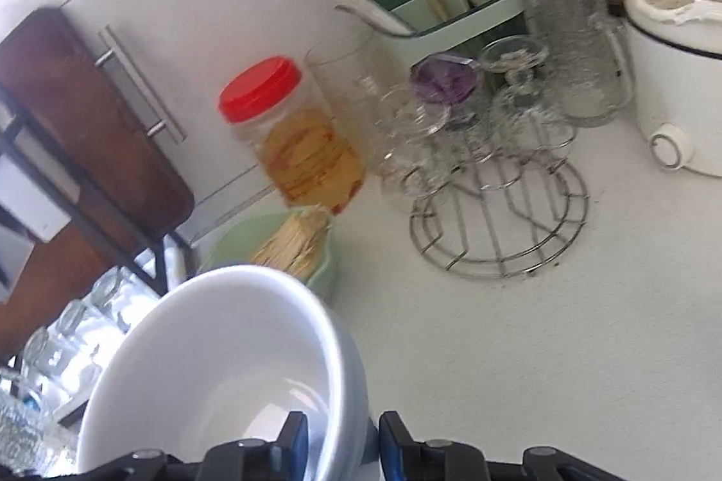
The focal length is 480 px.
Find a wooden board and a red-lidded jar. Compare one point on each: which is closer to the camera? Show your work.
Wooden board: pixel (41, 64), depth ≈ 36.8 cm
Red-lidded jar: pixel (269, 105), depth ≈ 42.7 cm
Compare the depths: 36.8 < 42.7
Answer: wooden board
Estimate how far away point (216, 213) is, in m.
0.598
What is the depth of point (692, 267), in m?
0.298
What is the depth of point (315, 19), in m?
0.453
